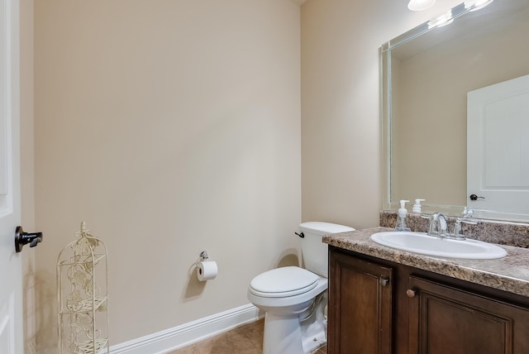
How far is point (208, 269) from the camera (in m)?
1.655
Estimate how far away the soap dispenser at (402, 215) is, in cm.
140.0
